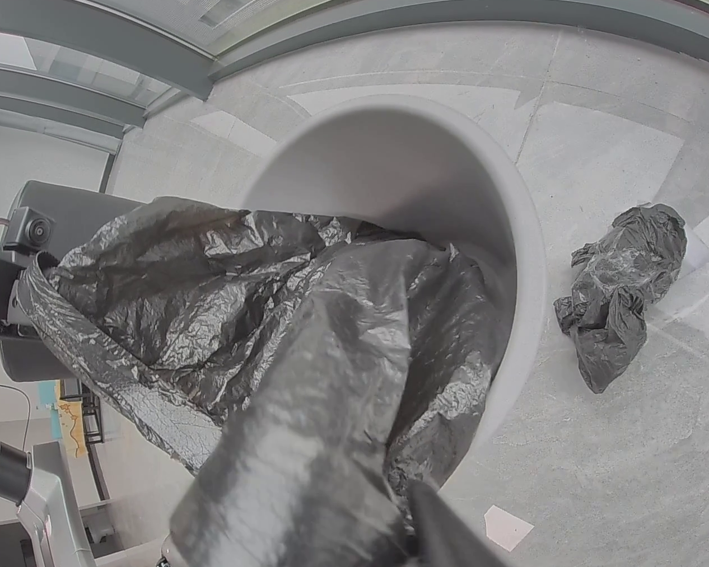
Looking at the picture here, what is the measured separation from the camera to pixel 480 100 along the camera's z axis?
36.9 centimetres

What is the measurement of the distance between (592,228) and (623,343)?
0.151 metres

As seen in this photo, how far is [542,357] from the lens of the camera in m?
0.277

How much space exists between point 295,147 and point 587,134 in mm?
350

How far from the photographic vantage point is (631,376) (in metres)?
0.215

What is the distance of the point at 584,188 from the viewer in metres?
0.278

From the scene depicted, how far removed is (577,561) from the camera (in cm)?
18.3

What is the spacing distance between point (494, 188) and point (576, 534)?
388mm

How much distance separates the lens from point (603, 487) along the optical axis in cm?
19.9

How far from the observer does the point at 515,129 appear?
1.101 feet

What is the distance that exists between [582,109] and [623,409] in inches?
14.34

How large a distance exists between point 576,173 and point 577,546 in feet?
1.462

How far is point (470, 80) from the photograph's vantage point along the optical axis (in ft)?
1.246

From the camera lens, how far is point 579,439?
0.232 metres

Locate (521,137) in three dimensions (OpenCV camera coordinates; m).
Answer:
(0.212, -0.197, 0.330)

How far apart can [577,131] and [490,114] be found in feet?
0.393

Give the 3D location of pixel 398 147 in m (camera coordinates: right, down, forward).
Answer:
(0.025, -0.081, 0.166)

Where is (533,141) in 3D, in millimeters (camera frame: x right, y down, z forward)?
(224, -189, 319)
